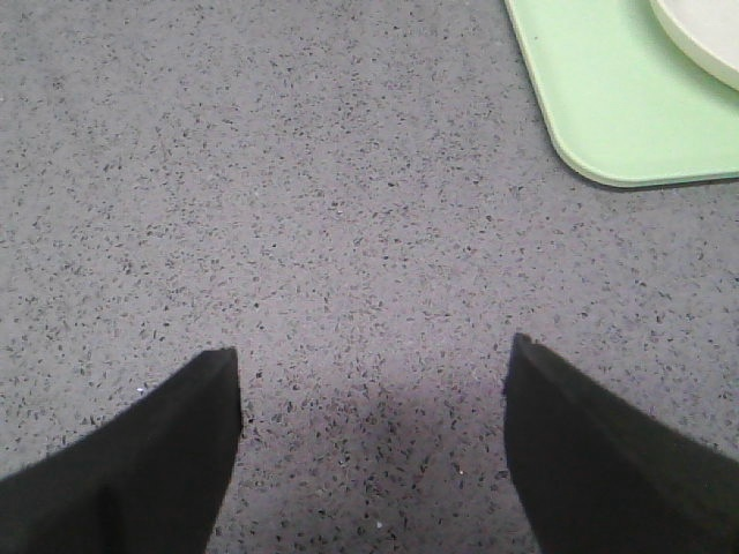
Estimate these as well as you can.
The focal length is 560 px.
point (567, 518) depth (from camera):
3 in
sensor-to-point (122, 358) distance:
10 in
point (169, 306) observed depth:
10 in
point (249, 139) z distance from camera:
12 in
point (375, 72) distance to camera:
13 in
